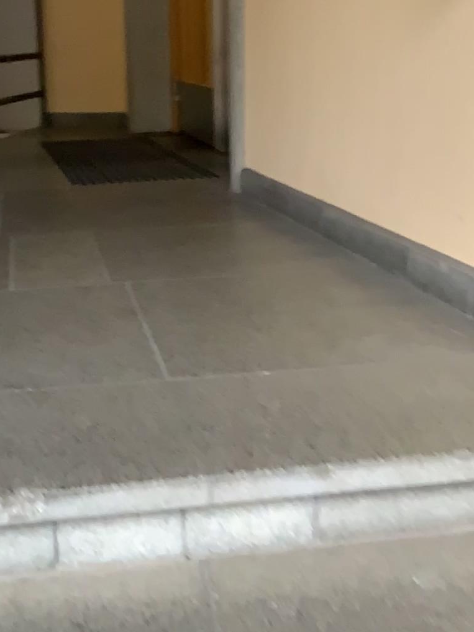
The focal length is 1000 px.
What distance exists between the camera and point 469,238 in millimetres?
2240

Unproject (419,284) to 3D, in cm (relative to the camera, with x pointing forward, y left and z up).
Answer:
(240, -44, 8)

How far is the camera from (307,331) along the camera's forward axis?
2.12 metres

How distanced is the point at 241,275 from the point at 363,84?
65cm

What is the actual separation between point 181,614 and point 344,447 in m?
0.35

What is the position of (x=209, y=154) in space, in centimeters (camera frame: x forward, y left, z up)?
(492, 14, 81)

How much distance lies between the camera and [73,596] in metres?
1.42

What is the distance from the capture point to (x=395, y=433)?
160 centimetres

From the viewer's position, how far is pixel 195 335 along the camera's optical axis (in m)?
2.09

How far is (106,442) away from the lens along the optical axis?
159cm

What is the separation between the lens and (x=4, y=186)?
3.97m

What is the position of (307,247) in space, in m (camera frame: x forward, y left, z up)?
(2.92, -0.21, 0.20)

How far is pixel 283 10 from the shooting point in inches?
134

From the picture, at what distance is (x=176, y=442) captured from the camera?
5.22 feet
